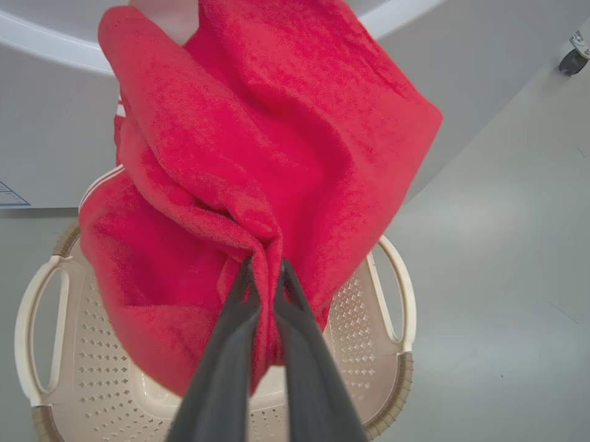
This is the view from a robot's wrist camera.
Is the point at (496, 22) nearer to the camera than the red cloth at (260, 134), or the other way round? the red cloth at (260, 134)
between the point at (474, 63) and the point at (553, 325) which is further from camera the point at (553, 325)
In this image, which is closer: the point at (50, 218) or the point at (369, 118)? the point at (369, 118)
Depth of the point at (578, 409) from the viewer (cm)? Roughly is fine. approx. 38 centimeters
Distance of the point at (394, 365) from camera < 45 centimeters? Answer yes or no. yes
